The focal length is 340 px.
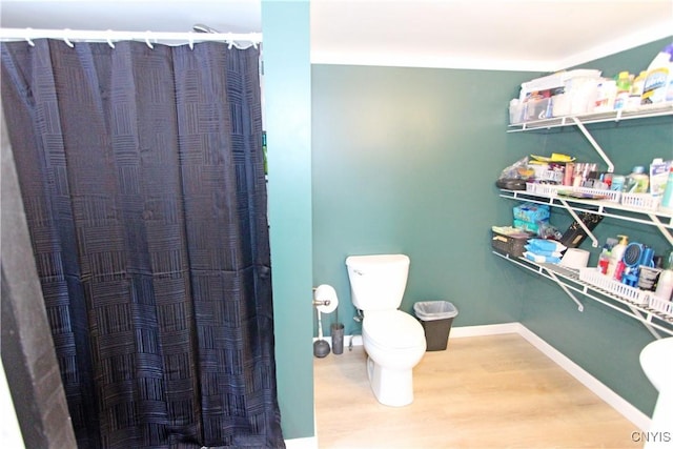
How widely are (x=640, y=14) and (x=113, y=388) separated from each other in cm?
308

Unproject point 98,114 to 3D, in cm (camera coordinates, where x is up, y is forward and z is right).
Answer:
(45, 138, -98)

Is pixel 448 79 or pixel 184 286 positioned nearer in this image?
pixel 184 286

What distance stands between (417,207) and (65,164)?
2079 millimetres

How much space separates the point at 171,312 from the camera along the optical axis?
1.52 metres

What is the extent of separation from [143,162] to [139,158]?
2 centimetres

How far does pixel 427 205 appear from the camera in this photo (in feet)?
8.32

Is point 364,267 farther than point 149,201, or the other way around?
point 364,267

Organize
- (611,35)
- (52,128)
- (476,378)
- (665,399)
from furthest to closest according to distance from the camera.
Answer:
(476,378) > (611,35) > (52,128) > (665,399)

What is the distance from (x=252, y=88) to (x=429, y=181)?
153cm

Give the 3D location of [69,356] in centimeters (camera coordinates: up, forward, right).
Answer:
(-60, 151, -120)

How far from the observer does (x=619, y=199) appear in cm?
171

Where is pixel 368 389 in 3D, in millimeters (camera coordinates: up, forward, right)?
(-1073, 2178, 208)

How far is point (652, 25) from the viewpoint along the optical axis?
173 cm

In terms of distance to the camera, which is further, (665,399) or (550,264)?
(550,264)

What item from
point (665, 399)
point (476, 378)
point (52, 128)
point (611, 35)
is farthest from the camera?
point (476, 378)

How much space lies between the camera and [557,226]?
2.41 m

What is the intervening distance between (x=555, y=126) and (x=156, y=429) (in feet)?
9.86

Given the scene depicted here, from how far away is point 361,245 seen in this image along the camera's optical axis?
8.23ft

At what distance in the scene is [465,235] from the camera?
8.62 feet

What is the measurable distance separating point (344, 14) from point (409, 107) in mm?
915

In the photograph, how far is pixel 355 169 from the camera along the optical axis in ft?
7.87

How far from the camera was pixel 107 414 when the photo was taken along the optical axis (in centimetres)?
157
